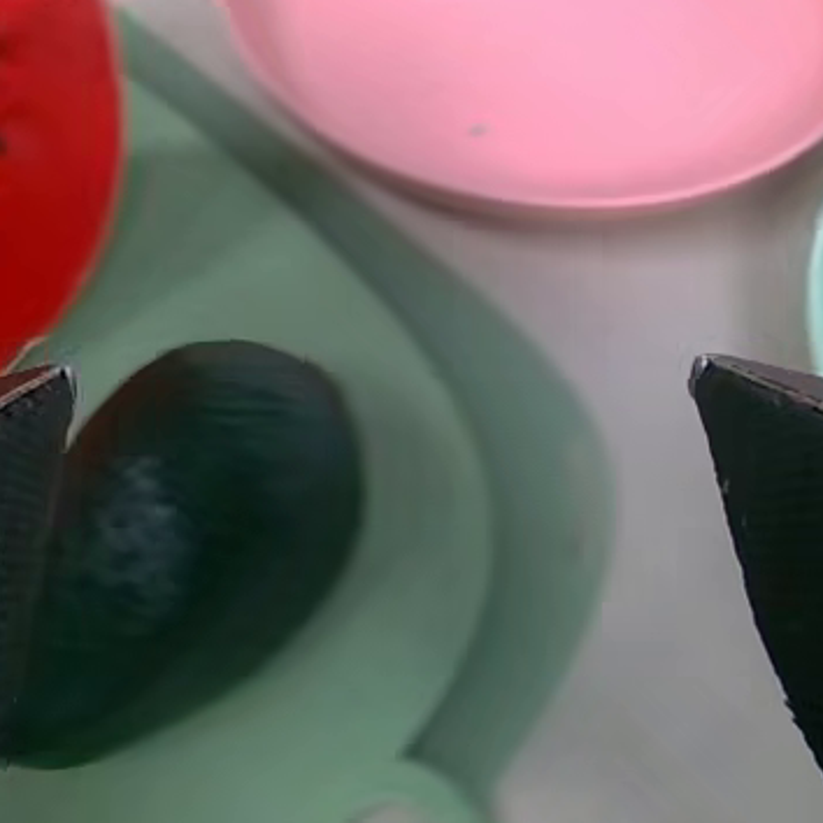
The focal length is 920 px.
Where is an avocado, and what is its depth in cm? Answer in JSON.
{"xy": [215, 491], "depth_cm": 15.5}
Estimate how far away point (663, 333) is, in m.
0.23
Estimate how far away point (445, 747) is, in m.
0.18
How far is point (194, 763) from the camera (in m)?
0.18
